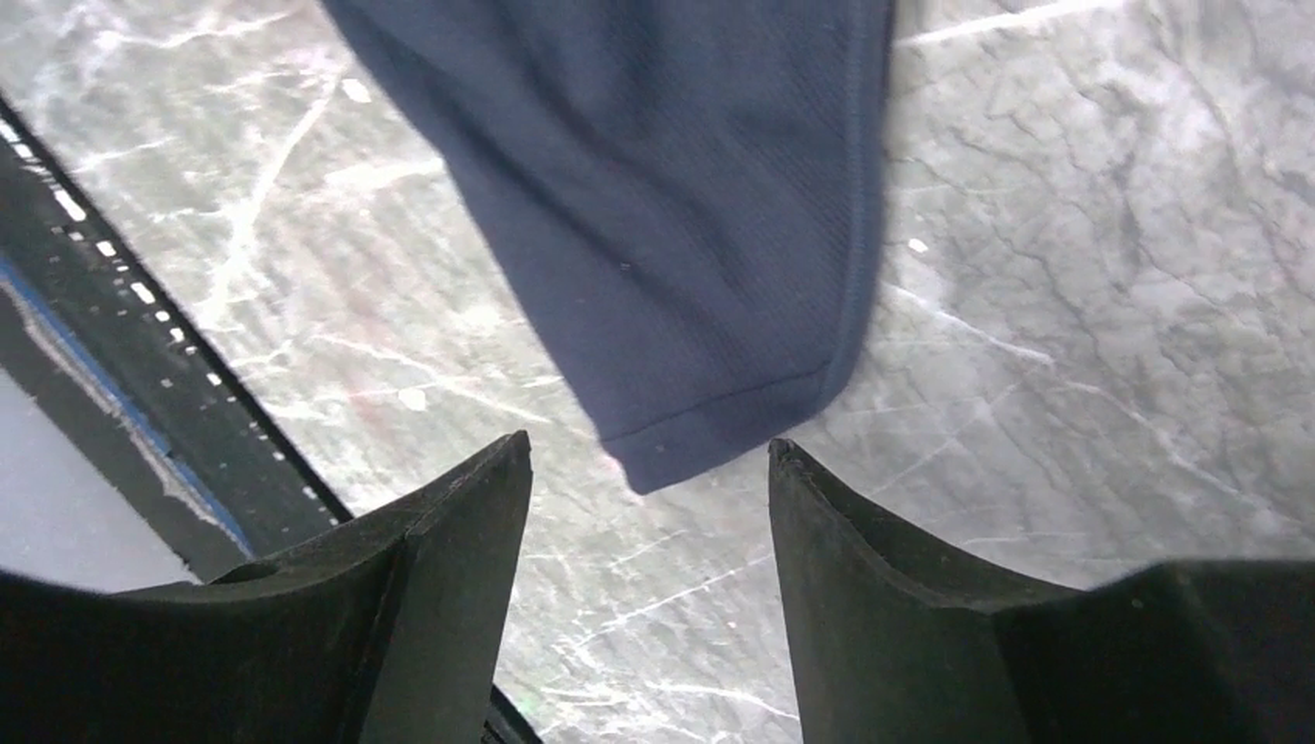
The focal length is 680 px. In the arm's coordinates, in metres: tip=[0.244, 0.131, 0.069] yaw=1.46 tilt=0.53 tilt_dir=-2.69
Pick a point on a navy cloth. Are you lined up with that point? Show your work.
Navy cloth: pixel (650, 127)
Spot straight below the gripper: (709, 356)
Error right in the picture: about -0.016 m
Error up in the picture: about 0.065 m
Picture right, in the arm's axes = (cos(yaw), sin(yaw)) = (cos(1.46), sin(1.46)) = (0.111, 0.994)
Picture up, in the arm's axes = (-sin(yaw), cos(yaw)) = (-0.994, 0.111)
Move = error right * picture right + error up * picture up = -0.016 * (0.111, 0.994) + 0.065 * (-0.994, 0.111) = (-0.066, -0.009) m
New position = tip + move = (0.244, 0.131) + (-0.066, -0.009) = (0.178, 0.122) m
Distance to move = sqrt((-0.066)^2 + (-0.009)^2) = 0.067 m
Lined up (within 0.02 m)? 0.067 >= 0.02, so no
